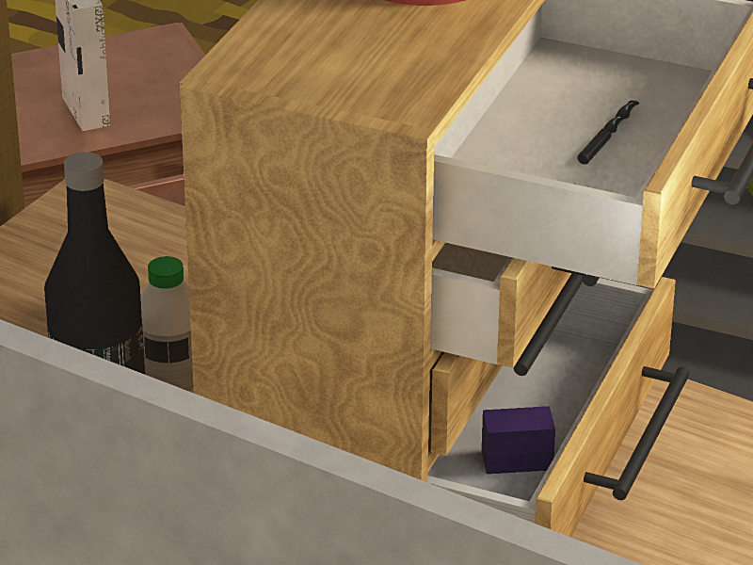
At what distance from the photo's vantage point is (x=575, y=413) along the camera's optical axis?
2018 millimetres

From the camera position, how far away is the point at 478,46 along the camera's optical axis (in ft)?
5.80

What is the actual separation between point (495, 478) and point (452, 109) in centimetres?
36.7

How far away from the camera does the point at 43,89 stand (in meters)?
3.45

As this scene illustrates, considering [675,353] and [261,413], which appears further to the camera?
[675,353]

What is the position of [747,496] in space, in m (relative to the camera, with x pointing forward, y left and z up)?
(2.103, -0.308, -0.177)

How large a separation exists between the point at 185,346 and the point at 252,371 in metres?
0.35

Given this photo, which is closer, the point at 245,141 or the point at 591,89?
the point at 245,141

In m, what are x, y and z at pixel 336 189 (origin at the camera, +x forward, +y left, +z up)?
(1.712, 0.027, 0.063)

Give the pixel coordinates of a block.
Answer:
(518, 440)

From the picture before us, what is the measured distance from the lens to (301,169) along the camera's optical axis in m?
1.71

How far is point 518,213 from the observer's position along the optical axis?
169.2 cm

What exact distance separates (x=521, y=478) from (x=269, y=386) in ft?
0.77

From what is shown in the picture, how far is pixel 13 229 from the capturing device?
7.992 feet

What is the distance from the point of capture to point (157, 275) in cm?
213.9

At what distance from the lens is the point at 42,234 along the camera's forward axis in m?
2.43

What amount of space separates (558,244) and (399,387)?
170 mm

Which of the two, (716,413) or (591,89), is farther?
(716,413)
